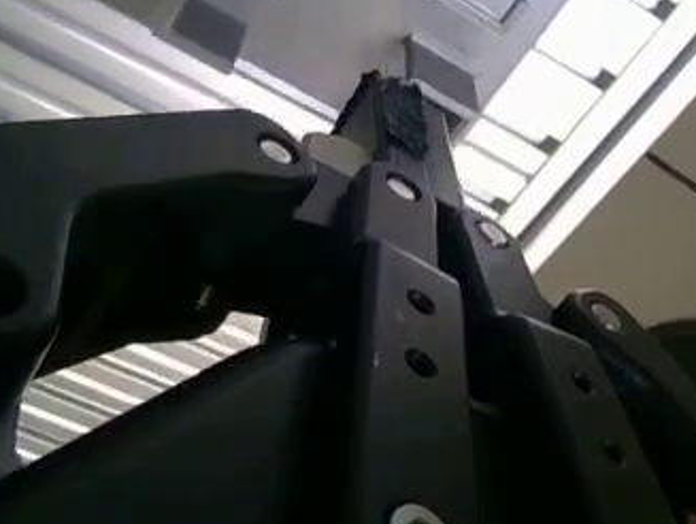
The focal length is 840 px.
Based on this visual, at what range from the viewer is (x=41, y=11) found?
13.77 inches

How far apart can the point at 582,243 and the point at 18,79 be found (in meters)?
1.193

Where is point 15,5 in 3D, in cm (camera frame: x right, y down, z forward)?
(-14.1, -10.9, 34.9)

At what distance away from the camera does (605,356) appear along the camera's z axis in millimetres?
108

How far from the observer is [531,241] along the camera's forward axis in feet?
1.373

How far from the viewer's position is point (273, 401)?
8.1 centimetres

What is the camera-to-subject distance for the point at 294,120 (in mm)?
380

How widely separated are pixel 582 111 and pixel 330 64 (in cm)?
11.6

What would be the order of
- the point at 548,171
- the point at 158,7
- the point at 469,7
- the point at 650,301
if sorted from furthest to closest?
the point at 650,301 > the point at 548,171 > the point at 469,7 > the point at 158,7

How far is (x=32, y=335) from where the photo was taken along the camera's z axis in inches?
2.72

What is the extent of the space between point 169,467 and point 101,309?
0.105 ft

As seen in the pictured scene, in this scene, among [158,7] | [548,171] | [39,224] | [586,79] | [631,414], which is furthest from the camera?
[548,171]

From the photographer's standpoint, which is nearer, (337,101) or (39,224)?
(39,224)

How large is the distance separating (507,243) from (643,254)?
140.3 centimetres

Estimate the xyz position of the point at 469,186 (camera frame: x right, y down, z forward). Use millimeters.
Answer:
(58, -37, 403)

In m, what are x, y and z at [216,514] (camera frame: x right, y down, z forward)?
(-0.010, 0.019, 0.068)

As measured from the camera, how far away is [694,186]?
4.390 feet

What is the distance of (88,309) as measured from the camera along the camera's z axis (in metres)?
0.094

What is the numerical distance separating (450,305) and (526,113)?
297 mm

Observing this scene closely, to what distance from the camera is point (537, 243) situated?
1.371ft

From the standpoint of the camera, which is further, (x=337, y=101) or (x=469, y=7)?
(x=337, y=101)

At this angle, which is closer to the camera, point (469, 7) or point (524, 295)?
point (524, 295)

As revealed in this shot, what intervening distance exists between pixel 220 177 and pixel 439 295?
0.093 feet
